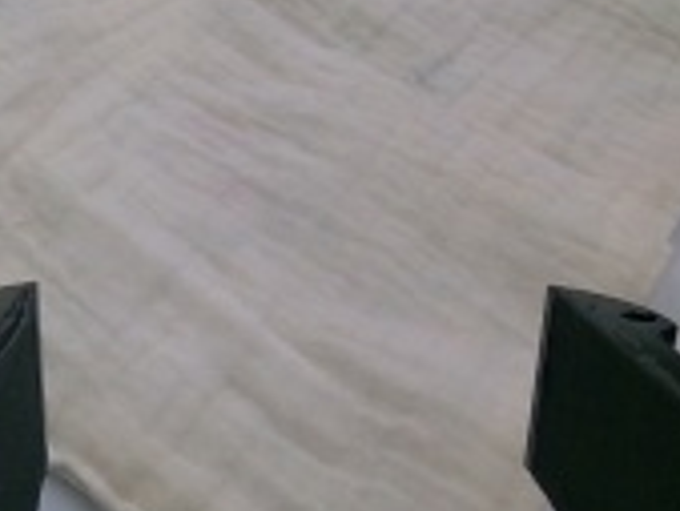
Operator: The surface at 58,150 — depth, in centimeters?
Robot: Somewhere near 20.0 cm.
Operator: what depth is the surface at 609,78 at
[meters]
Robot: Approximately 0.264 m.
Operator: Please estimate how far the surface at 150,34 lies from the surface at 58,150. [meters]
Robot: Close to 0.053 m.
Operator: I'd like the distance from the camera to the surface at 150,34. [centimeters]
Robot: Approximately 23.7 cm.
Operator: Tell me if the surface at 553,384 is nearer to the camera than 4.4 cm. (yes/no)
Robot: No
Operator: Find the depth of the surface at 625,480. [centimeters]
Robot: The camera is 8.9 cm from the surface at 625,480.
